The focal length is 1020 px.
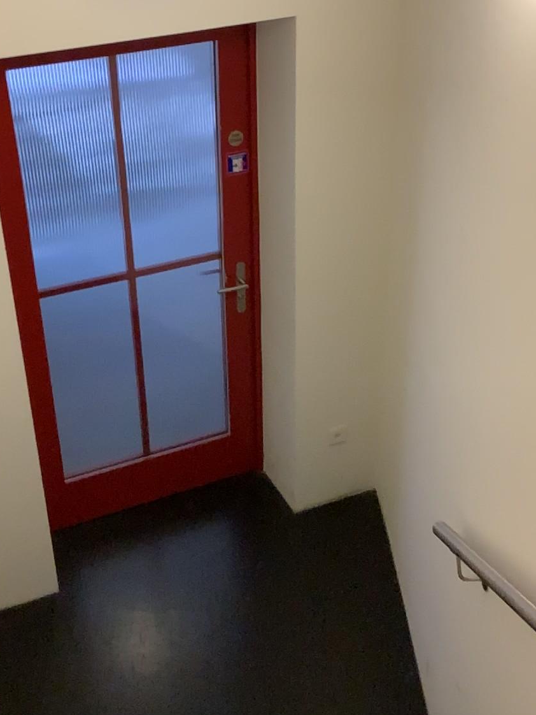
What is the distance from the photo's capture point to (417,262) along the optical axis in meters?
3.30

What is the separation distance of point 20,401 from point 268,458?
4.01ft

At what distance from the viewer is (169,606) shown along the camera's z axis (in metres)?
3.95

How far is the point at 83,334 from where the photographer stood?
394cm

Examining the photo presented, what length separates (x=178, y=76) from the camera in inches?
140

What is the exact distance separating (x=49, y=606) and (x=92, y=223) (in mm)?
1473

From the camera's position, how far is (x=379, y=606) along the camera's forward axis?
3.95m

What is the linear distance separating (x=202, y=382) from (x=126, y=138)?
3.81 feet

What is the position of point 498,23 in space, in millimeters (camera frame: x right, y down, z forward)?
(511, -740, 2232)

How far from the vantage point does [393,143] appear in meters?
3.52

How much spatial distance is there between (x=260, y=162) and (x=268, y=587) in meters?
1.65

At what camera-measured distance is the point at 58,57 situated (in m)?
2.94

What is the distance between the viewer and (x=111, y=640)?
149 inches

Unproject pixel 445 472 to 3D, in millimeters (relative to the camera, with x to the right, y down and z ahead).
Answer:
(515, 332, 2996)

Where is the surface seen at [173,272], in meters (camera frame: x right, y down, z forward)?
(-0.37, -0.34, 4.01)

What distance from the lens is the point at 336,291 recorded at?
150 inches

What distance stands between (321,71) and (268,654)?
206 centimetres
